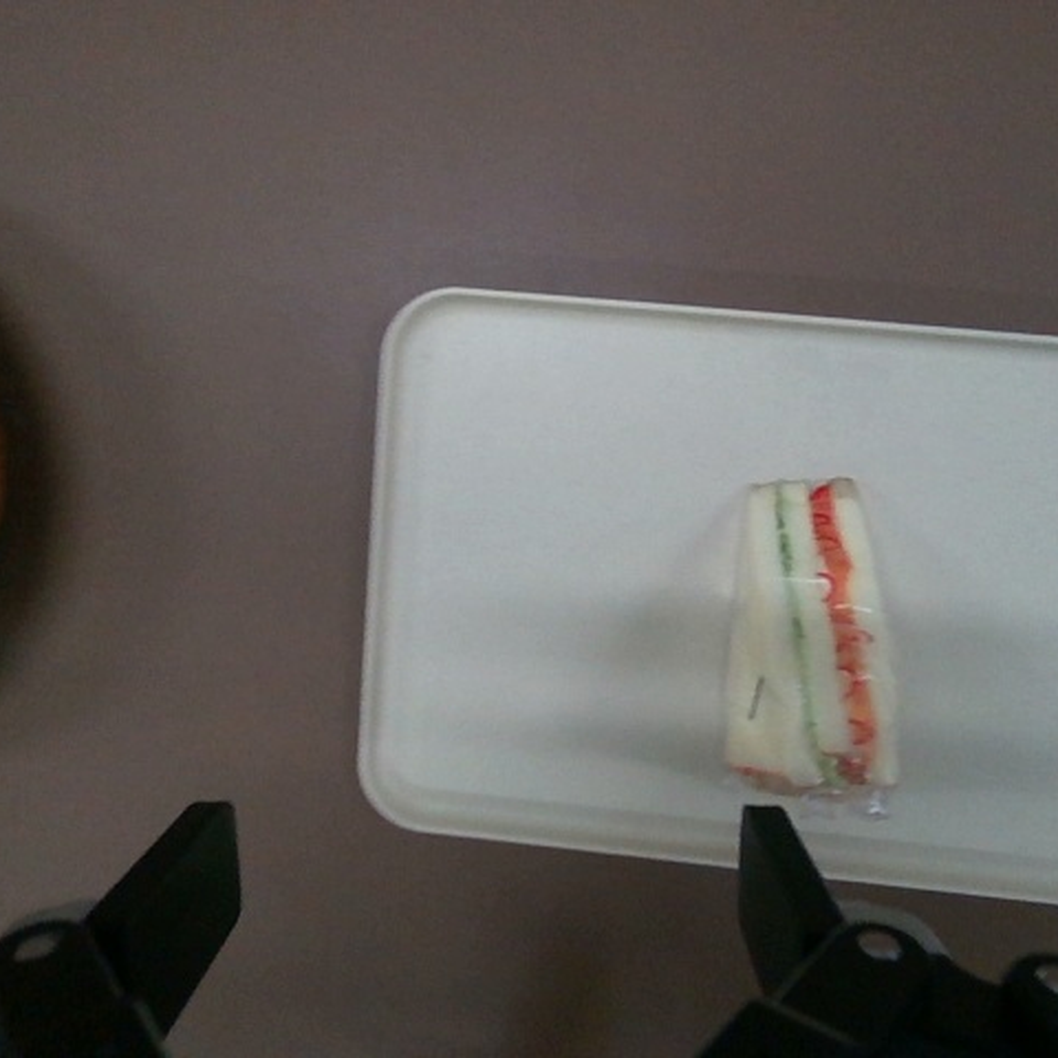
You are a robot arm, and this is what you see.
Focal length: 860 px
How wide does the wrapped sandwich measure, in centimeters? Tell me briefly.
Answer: 6.9 cm or so.
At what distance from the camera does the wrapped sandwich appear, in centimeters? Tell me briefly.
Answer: Maybe 36.0 cm.
